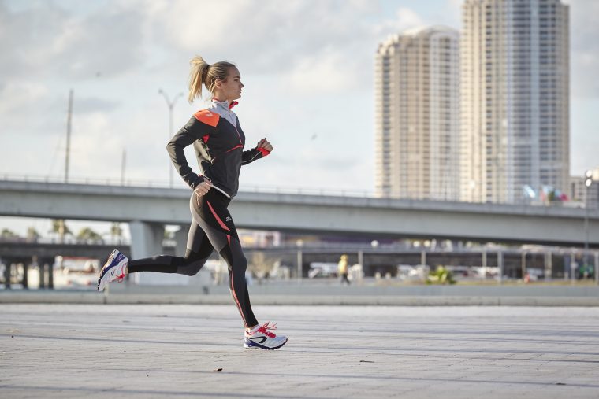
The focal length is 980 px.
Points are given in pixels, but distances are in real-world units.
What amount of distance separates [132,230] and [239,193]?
6.61m

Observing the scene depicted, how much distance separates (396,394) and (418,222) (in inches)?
2078

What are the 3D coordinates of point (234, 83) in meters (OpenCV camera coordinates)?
(-0.52, -0.93, 7.89)

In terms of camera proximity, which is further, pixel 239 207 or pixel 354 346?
pixel 239 207

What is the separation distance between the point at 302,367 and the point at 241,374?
1.60 feet

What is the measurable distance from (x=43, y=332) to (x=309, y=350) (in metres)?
3.19

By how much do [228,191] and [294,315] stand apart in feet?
22.4

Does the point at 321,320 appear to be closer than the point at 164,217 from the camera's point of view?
Yes

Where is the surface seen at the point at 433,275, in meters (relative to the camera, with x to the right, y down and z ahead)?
(6.30, 3.57, 46.19)

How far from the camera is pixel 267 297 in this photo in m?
19.4

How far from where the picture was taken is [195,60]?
807cm

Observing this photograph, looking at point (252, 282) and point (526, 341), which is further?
point (252, 282)

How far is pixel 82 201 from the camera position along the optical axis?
184 feet

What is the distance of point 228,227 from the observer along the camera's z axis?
7520mm

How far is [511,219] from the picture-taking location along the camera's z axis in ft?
186

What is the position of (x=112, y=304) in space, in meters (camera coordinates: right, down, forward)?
(-3.64, 2.05, 19.05)

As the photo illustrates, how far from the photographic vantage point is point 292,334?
30.0 ft

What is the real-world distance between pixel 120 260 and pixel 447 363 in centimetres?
294

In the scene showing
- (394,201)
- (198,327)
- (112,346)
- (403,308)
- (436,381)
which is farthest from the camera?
(394,201)

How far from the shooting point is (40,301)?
19469 mm

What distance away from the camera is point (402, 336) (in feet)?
28.8

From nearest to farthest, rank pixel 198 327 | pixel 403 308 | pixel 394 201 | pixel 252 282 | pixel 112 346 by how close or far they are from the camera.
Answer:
pixel 112 346 < pixel 198 327 < pixel 403 308 < pixel 394 201 < pixel 252 282

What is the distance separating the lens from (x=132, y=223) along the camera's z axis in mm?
56812
